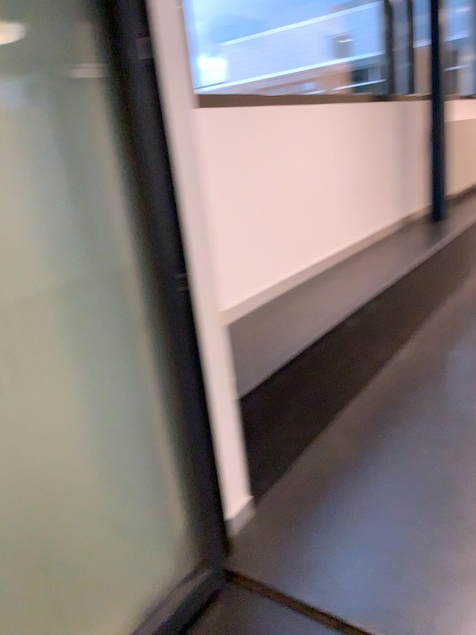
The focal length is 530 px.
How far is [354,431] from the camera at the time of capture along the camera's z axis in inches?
99.2

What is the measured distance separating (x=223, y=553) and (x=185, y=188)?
1.56 metres

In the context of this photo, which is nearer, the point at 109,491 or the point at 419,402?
the point at 109,491

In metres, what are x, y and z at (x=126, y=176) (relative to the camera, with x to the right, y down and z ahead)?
(-0.28, -0.34, 1.35)

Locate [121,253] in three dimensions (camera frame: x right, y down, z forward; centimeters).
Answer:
(-31, -15, 142)

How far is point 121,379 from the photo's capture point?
1.54 m

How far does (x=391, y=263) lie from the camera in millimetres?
3697

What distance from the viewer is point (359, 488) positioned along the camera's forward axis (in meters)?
2.11

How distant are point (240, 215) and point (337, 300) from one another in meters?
0.73

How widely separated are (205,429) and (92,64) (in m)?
1.23

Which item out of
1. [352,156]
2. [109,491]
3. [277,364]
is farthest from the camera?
[352,156]

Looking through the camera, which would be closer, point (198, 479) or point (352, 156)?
point (198, 479)

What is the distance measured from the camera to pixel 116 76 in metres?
1.32

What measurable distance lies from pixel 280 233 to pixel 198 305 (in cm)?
96

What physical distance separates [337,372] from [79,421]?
1739 mm

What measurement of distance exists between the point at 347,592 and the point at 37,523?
963 millimetres

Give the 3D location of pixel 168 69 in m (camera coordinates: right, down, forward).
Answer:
(-0.23, -0.81, 1.76)

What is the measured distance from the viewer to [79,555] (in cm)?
145

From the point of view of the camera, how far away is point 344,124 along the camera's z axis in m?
3.97

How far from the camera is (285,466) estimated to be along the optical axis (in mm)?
2309

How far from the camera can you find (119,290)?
4.86 ft

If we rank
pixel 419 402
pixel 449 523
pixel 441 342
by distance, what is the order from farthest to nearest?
pixel 441 342
pixel 419 402
pixel 449 523

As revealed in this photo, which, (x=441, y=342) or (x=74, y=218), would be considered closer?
(x=74, y=218)
